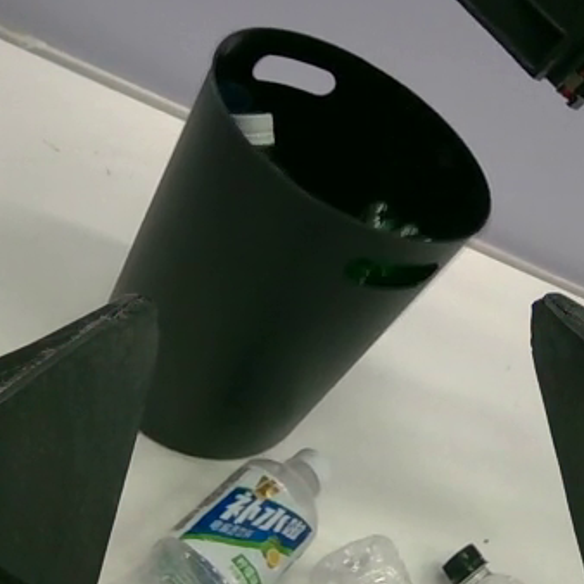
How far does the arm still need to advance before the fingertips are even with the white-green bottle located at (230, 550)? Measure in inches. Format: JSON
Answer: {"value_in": 0.7}
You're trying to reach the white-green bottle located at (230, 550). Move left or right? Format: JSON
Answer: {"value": "left"}
